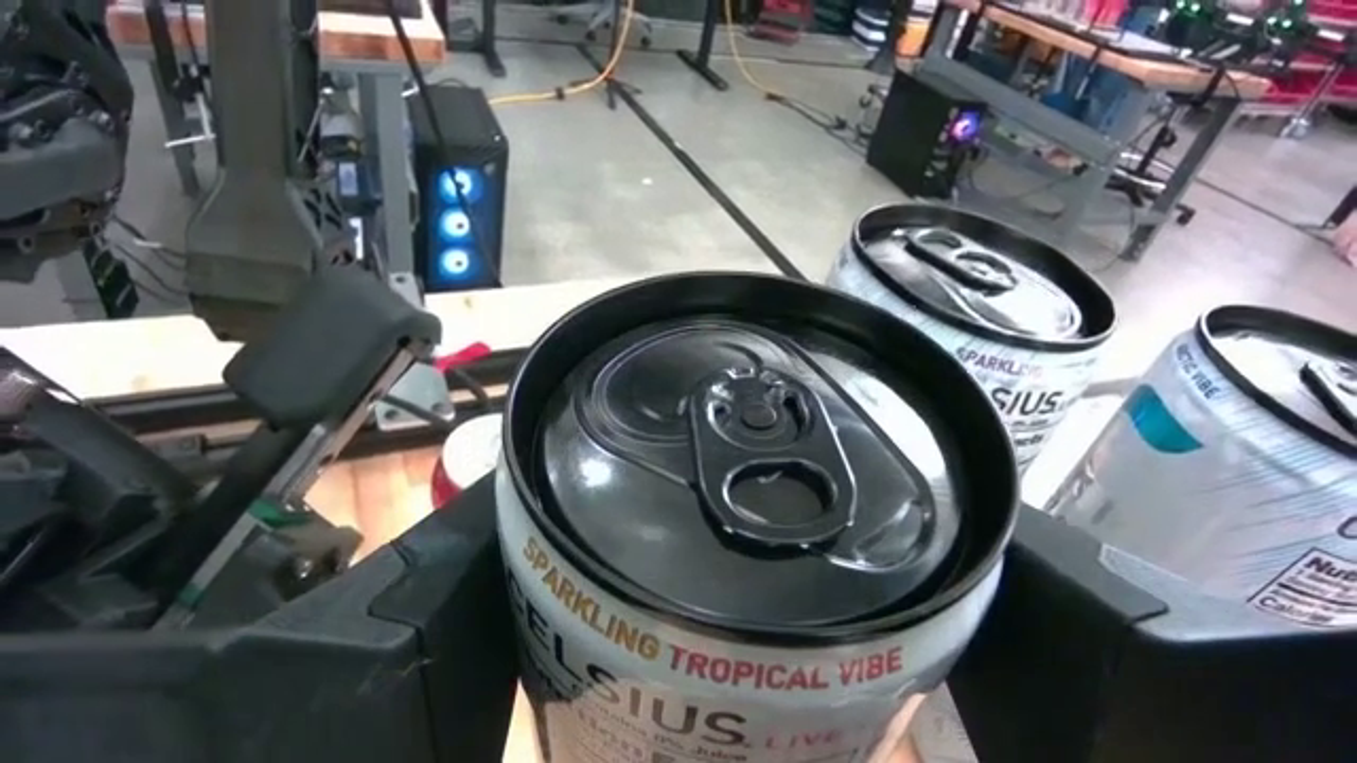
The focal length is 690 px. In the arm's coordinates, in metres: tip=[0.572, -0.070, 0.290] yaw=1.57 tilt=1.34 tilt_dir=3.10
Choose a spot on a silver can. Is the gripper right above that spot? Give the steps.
Silver can: pixel (1213, 484)
Where the gripper would land: (740, 491)
Error right in the picture ~ 0.091 m
Error up in the picture ~ 0.013 m
Picture right, in the arm's axes = (cos(yaw), sin(yaw)) = (cos(1.57), sin(1.57)) = (0.001, 1.000)
Picture up, in the arm's axes = (-sin(yaw), cos(yaw)) = (-1.000, 0.001)
Move = error right * picture right + error up * picture up = 0.091 * (0.001, 1.000) + 0.013 * (-1.000, 0.001) = (-0.013, 0.091) m
Goal = tip + move = (0.572, -0.070) + (-0.013, 0.091) = (0.559, 0.021) m
Length of the move = sqrt((-0.013)**2 + 0.091**2) = 0.092 m
Lined up (within 0.02 m)? 0.092 >= 0.02, so no
